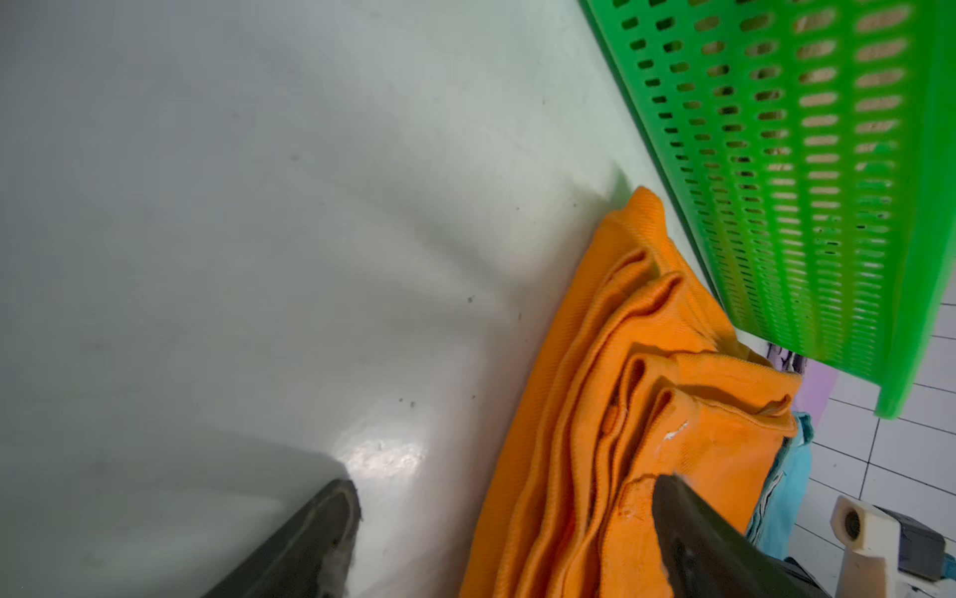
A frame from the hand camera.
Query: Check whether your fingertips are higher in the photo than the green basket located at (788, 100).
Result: No.
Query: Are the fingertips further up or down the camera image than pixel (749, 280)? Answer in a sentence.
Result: The fingertips are further down in the camera image.
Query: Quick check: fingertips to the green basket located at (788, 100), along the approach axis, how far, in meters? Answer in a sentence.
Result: Depth-wise, along the approach, the green basket located at (788, 100) lies in front of the fingers by 0.058 meters.
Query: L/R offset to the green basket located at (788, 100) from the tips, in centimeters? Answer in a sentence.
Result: Lining my fingers up with the green basket located at (788, 100) takes a sideways move of 9.7 centimeters to the right.
